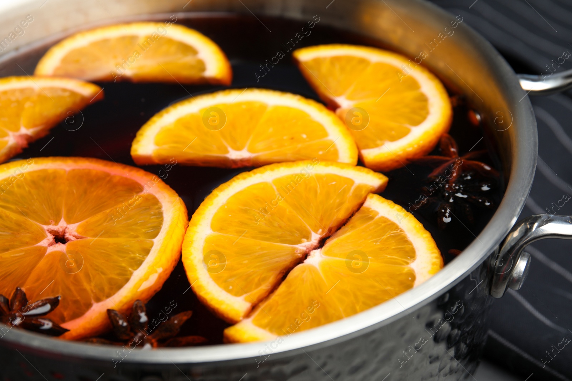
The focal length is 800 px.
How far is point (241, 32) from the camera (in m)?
0.307
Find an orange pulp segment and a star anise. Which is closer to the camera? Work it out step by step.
Orange pulp segment: pixel (244, 131), depth: about 25.7 cm
Star anise: pixel (141, 326), depth: about 21.0 cm
Comparison: 21.0 < 25.7
Closer: star anise
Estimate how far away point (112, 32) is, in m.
0.298
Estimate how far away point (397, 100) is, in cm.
26.8
